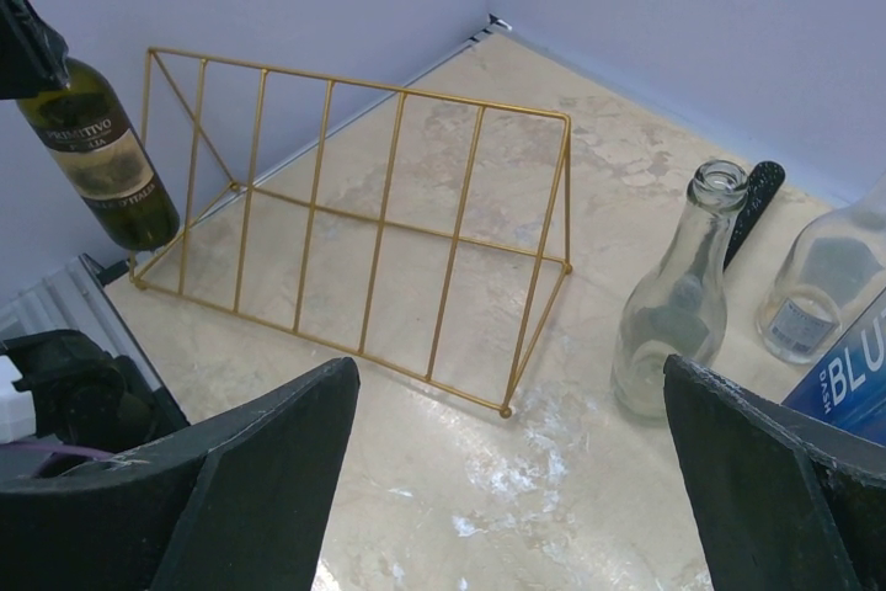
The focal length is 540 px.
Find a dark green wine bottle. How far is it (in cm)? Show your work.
Location: (76, 116)
Endpoints: (71, 182), (137, 136)
Apparent size = sqrt((137 - 71)^2 + (182 - 136)^2) = 80 px
Actual size: about 7.1 cm
Distance = focal length * actual size / apparent size = 540 * 7.1 / 80 = 47.9 cm
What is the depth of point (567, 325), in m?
0.59
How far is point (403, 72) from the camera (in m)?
0.89
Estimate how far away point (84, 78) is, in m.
0.44
